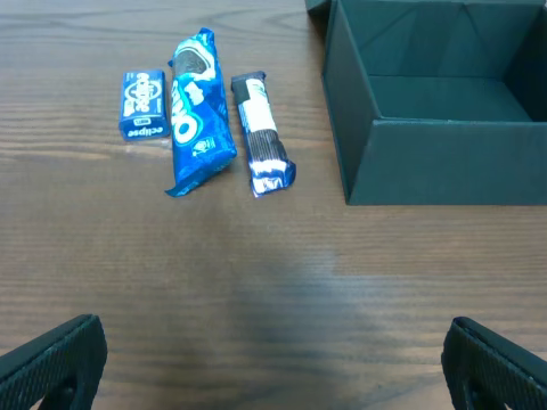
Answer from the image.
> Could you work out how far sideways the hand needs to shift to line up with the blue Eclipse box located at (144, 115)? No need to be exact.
It's 11 centimeters to the left.
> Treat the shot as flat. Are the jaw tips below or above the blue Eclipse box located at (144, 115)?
In the shot, the jaw tips are below the blue Eclipse box located at (144, 115).
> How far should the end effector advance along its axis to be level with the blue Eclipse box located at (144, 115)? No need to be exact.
I'd say 23 centimeters.
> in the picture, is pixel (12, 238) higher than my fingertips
Yes.
